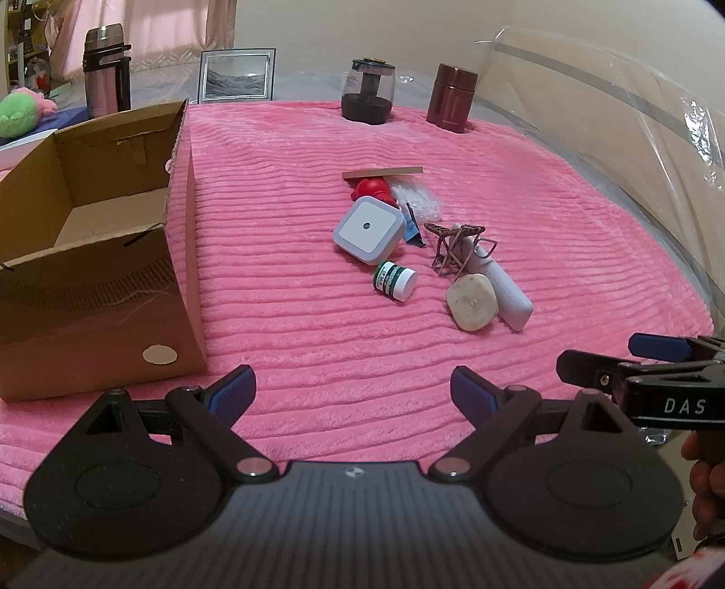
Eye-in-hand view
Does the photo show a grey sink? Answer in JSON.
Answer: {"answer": false}
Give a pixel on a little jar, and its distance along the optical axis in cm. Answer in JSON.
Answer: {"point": [395, 281], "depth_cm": 30.6}
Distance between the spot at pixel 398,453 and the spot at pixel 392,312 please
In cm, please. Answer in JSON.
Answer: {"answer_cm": 13.0}
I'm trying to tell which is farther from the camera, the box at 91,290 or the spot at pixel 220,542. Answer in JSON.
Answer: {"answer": "box at 91,290"}
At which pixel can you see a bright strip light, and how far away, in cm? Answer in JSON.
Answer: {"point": null, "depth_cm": null}
